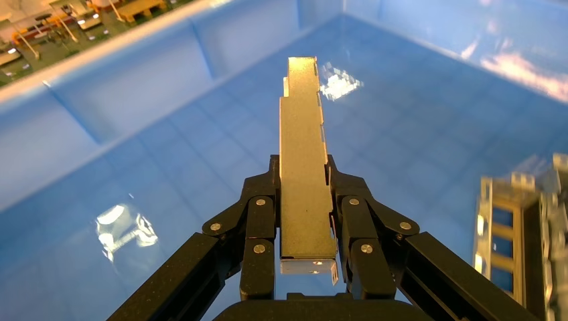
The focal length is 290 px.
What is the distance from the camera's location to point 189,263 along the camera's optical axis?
8.9 centimetres

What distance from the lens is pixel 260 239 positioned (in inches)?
3.85

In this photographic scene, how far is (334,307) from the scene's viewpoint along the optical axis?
2.69 inches

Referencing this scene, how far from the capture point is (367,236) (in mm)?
99

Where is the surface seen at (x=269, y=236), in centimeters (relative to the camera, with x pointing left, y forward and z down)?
(0.5, 10.0, 2.5)

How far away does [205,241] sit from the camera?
9.9 cm

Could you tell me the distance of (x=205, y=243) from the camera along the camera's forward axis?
0.098 meters

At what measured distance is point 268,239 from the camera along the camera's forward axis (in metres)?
0.099

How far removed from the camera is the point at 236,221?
0.366 feet

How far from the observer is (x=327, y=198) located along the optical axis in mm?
135
